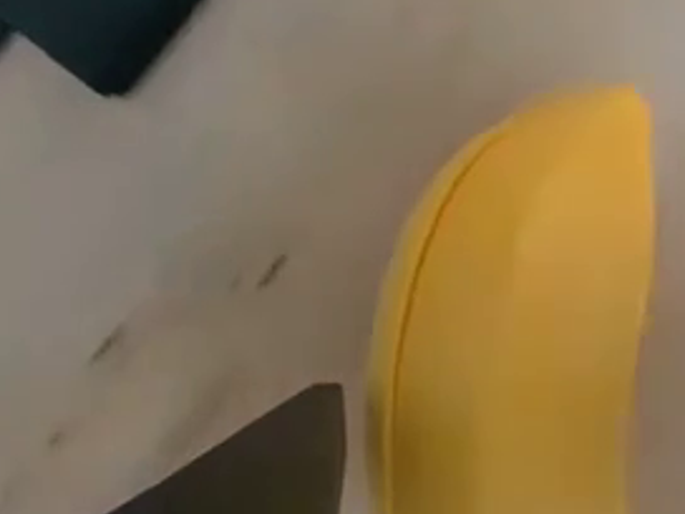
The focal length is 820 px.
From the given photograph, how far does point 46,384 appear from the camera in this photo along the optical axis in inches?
5.48

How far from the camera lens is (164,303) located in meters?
0.135

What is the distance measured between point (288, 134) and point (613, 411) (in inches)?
2.51

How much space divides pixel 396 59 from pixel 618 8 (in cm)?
3.4

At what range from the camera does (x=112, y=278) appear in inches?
5.33

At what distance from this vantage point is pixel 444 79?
12.4 centimetres

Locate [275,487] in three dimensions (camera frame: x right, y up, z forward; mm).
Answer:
(-6, -21, 77)

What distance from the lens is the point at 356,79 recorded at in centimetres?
12.6

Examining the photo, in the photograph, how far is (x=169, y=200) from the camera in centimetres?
13.3

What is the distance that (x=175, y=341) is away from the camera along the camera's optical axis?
135mm

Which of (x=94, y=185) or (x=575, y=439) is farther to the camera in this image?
(x=94, y=185)

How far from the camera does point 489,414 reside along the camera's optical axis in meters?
0.094

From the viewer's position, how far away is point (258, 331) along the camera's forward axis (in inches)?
5.23

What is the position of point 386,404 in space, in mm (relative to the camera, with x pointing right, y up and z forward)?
(6, -18, 101)

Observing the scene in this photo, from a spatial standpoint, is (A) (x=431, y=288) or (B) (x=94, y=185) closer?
(A) (x=431, y=288)

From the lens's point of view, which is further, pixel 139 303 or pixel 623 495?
pixel 139 303

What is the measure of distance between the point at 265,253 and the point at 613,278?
5.6 cm

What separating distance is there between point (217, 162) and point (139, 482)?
2.12 inches

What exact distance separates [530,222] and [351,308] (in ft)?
0.140

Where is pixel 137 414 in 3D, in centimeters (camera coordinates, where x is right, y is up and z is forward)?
(-3.2, -2.6, 13.8)
